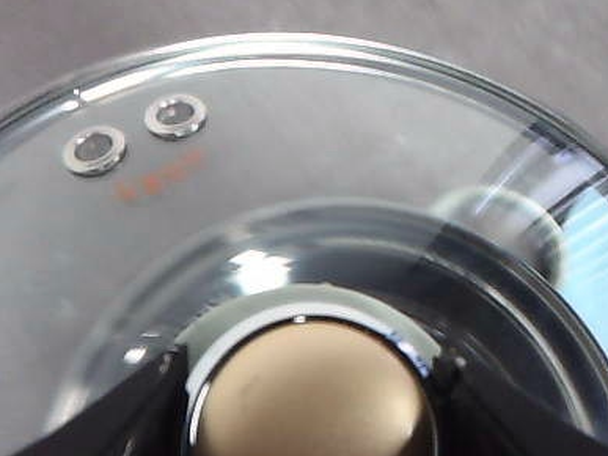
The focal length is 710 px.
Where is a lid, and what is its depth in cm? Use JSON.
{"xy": [183, 180], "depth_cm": 19.4}
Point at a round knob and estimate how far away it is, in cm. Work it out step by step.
Pixel: (316, 447)
Edge pixels: (194, 447), (435, 447)
Size in the image = 435 - 194 = 241 px
Physical size: about 3.7 cm
Depth = focal length * physical size / size in the image = 710 * 3.7 / 241 = 10.9 cm
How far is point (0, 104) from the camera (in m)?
0.551
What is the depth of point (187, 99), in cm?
19.8
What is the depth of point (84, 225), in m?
0.189
